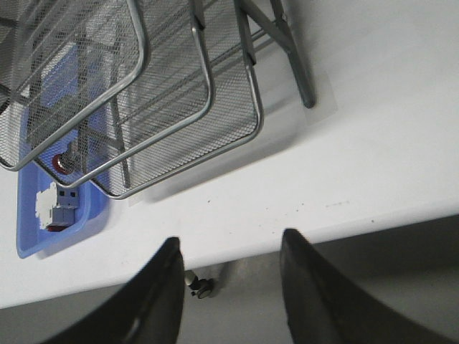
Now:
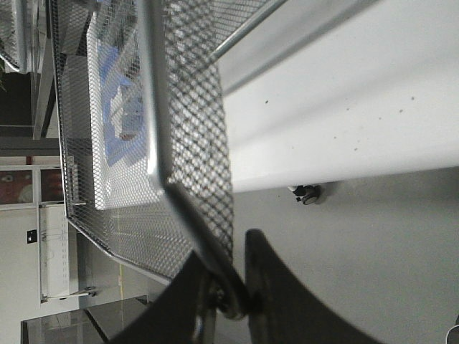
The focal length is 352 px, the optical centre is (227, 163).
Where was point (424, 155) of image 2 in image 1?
[310, 235]
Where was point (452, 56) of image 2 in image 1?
[319, 184]
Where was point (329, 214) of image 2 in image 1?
[222, 307]
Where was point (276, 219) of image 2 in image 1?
hidden
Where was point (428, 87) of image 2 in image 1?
[309, 199]
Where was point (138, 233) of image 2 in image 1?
hidden
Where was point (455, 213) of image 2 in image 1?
hidden
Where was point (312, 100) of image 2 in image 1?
[243, 202]
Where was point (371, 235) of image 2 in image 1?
[260, 323]
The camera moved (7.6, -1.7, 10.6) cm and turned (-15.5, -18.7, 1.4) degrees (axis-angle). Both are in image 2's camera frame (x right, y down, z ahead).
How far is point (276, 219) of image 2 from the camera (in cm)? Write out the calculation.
Same point in image 1: hidden, so can't triangulate
Estimated depth ≈ 147.4 cm
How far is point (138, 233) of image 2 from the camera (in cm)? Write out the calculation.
Same point in image 1: hidden, so can't triangulate
Estimated depth ≈ 26.4 cm
